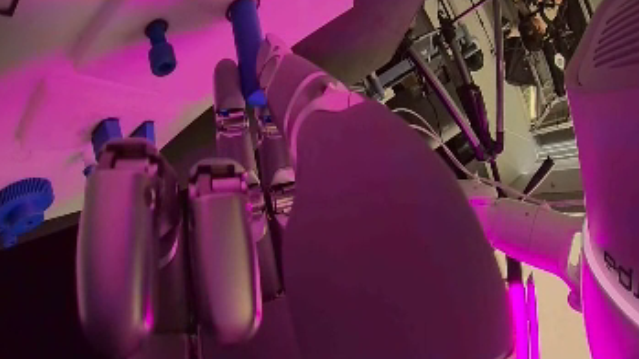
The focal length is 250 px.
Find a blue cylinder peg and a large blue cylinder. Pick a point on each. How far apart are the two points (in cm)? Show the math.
Blue cylinder peg: at (163, 61), depth ~ 9.9 cm
Large blue cylinder: at (242, 11), depth ~ 12.3 cm
Gap in the image plane ~ 4.1 cm
Depth gap = 12.3 - 9.9 = 2.4 cm
Straight-line distance = sqrt(gap in the image plane**2 + depth gap**2) = sqrt(4.1**2 + 2.4**2) = 4.8 cm
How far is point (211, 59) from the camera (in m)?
0.17
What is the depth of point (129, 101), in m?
0.14
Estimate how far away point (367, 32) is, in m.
0.33
